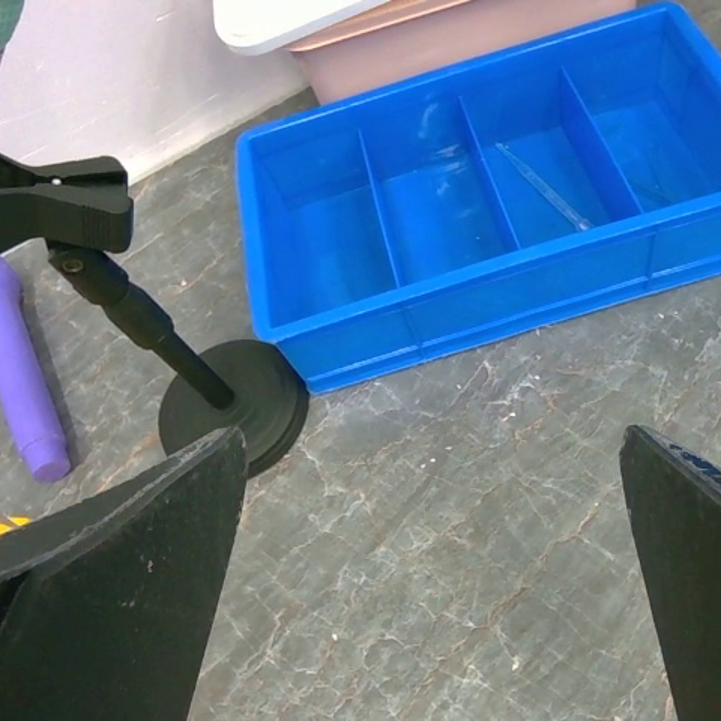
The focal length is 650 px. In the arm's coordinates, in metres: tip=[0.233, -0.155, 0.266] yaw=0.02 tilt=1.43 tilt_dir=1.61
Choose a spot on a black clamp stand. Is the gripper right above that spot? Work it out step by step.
Black clamp stand: at (66, 203)
Going straight down, the gripper lands at: (522, 627)
Error right in the picture: about -0.168 m
Error up in the picture: about 0.144 m
Picture right, in the arm's axes = (cos(yaw), sin(yaw)) = (cos(0.02), sin(0.02)) = (1.000, 0.020)
Picture up, in the arm's axes = (-sin(yaw), cos(yaw)) = (-0.020, 1.000)
Move = error right * picture right + error up * picture up = -0.168 * (1.000, 0.020) + 0.144 * (-0.020, 1.000) = (-0.171, 0.141) m
Target = tip + move = (0.233, -0.155) + (-0.171, 0.141) = (0.062, -0.014) m
Length of the move = sqrt((-0.171)^2 + 0.141^2) = 0.222 m
Lined up (within 0.02 m)? 0.222 >= 0.02, so no
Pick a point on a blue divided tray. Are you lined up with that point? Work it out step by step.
Blue divided tray: at (556, 179)
Going straight down, the gripper lands at: (522, 627)
Error right in the picture: about 0.054 m
Error up in the picture: about 0.331 m
Picture right, in the arm's axes = (cos(yaw), sin(yaw)) = (cos(0.02), sin(0.02)) = (1.000, 0.020)
Picture up, in the arm's axes = (-sin(yaw), cos(yaw)) = (-0.020, 1.000)
Move = error right * picture right + error up * picture up = 0.054 * (1.000, 0.020) + 0.331 * (-0.020, 1.000) = (0.047, 0.332) m
Target = tip + move = (0.233, -0.155) + (0.047, 0.332) = (0.280, 0.177) m
Length of the move = sqrt(0.047^2 + 0.332^2) = 0.335 m
Lined up (within 0.02 m)? 0.335 >= 0.02, so no
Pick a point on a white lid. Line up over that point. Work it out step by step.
White lid: at (251, 36)
Going straight down, the gripper lands at: (522, 627)
Error right in the picture: about -0.147 m
Error up in the picture: about 0.366 m
Picture right, in the arm's axes = (cos(yaw), sin(yaw)) = (cos(0.02), sin(0.02)) = (1.000, 0.020)
Picture up, in the arm's axes = (-sin(yaw), cos(yaw)) = (-0.020, 1.000)
Move = error right * picture right + error up * picture up = -0.147 * (1.000, 0.020) + 0.366 * (-0.020, 1.000) = (-0.154, 0.363) m
Target = tip + move = (0.233, -0.155) + (-0.154, 0.363) = (0.079, 0.208) m
Length of the move = sqrt((-0.154)^2 + 0.363^2) = 0.394 m
Already lined up (within 0.02 m)? 0.394 >= 0.02, so no
